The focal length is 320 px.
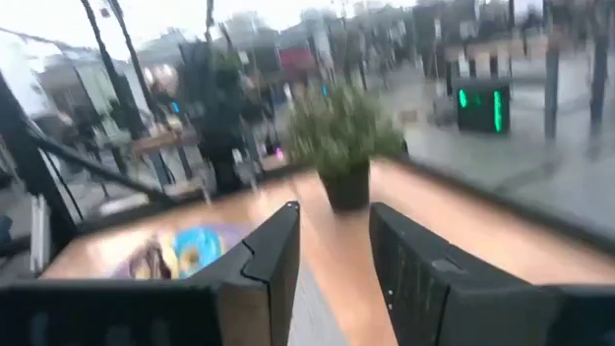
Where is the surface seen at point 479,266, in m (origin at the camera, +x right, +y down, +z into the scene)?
(0.035, 0.019, 0.065)

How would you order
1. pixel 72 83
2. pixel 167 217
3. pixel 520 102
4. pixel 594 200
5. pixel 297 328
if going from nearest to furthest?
pixel 297 328 → pixel 167 217 → pixel 594 200 → pixel 72 83 → pixel 520 102

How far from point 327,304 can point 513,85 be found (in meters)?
3.602

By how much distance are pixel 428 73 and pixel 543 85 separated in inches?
59.32

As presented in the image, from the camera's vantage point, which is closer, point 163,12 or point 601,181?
point 601,181

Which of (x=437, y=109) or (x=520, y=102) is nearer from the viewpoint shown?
(x=520, y=102)

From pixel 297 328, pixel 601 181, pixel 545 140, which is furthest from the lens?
pixel 545 140

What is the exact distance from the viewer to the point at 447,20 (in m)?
3.812

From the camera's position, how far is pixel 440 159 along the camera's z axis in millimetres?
2918

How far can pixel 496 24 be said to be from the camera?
11.298 ft

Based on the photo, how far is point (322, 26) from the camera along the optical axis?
13.131 feet

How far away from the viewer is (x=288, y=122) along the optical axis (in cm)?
49.1

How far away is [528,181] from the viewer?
87.98 inches

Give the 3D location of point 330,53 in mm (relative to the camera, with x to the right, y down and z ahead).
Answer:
(295, -1562, 4142)

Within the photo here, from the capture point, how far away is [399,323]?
82mm

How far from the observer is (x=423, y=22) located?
4.025 metres

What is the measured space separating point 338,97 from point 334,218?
0.652ft

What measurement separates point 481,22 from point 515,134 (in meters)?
1.393

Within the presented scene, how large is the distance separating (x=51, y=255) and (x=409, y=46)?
4460 mm

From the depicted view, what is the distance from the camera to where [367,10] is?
4.119 metres

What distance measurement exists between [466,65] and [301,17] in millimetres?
2061

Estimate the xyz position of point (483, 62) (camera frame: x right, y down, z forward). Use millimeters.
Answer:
(1969, -1238, 3538)
